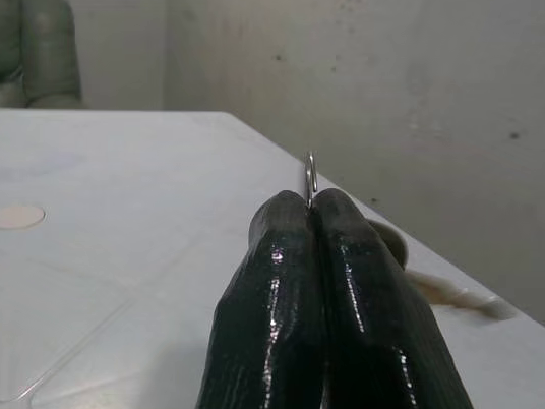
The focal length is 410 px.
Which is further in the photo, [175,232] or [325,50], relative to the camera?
[325,50]

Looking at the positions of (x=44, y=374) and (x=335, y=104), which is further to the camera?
(x=335, y=104)

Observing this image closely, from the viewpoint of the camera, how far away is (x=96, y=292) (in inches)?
12.14

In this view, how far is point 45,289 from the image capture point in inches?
11.99

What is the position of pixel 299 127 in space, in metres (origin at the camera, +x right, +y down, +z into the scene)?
(0.057, -0.163, 0.871)

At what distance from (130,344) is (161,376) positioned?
34mm

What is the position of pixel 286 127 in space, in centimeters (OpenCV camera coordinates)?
(3.0, -17.0, 90.5)

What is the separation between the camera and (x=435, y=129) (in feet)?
1.94

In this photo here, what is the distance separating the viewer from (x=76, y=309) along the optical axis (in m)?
0.29

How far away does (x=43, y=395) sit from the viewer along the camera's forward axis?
0.23 m

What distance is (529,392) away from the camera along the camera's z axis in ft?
0.89

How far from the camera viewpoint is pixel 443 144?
1.907 feet

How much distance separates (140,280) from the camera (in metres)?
0.33

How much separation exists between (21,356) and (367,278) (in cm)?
25.8

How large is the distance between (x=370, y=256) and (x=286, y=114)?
0.86 meters

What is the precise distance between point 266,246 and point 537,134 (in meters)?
0.51

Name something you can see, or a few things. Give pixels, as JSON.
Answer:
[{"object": "thin wire ring", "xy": [310, 176]}]
